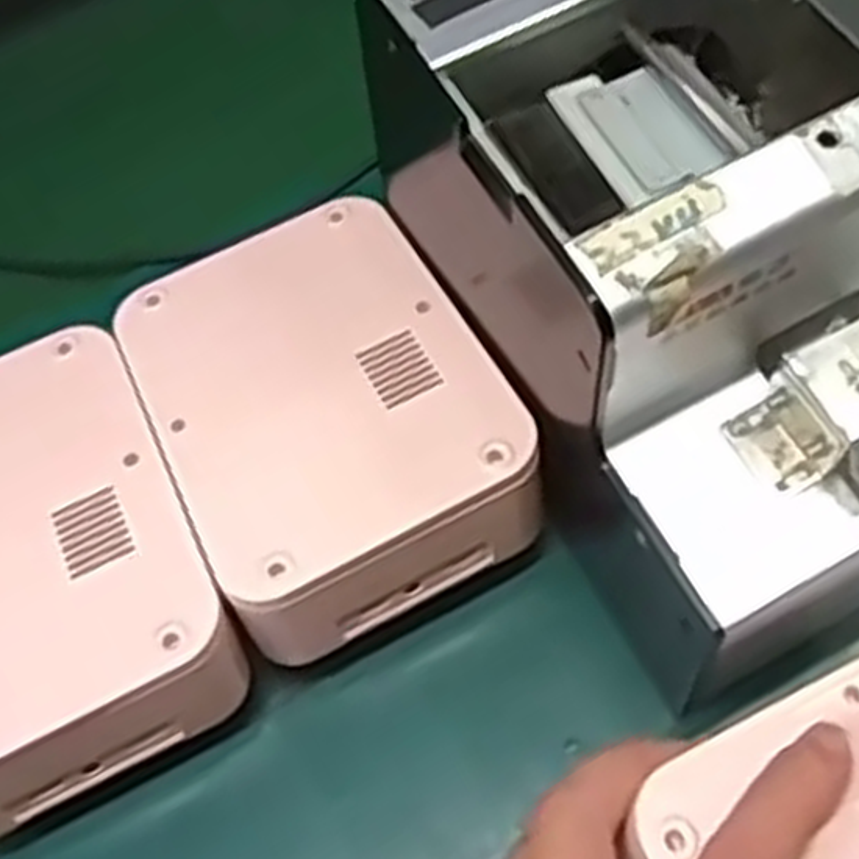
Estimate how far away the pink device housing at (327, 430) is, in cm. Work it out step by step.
Edge pixels: (243, 240), (425, 602)
True size ≈ 12.5 cm
Apparent size = √((425 - 243)² + (602 - 240)²) = 405 px
Focal length ≈ 1200 px
Distance from the camera = focal length · true size / apparent size = 1200 · 12.5 / 405 = 37.0 cm
